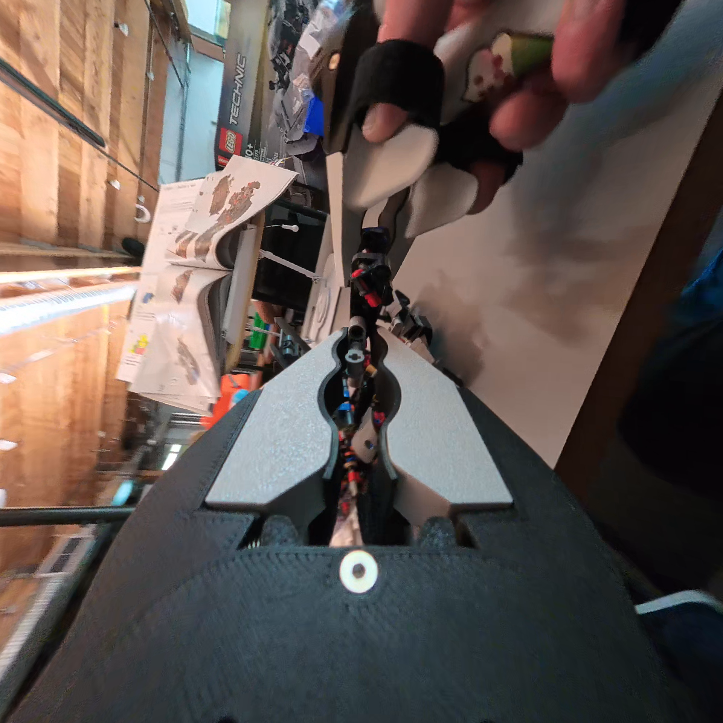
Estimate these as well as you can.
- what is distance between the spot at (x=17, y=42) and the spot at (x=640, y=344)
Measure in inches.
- 220in
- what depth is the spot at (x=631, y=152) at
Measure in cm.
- 14cm
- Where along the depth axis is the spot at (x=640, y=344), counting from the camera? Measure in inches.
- 5in
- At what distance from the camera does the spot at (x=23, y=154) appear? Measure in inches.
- 130in
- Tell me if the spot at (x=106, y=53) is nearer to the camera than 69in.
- Nope
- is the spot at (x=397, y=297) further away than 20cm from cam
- Yep
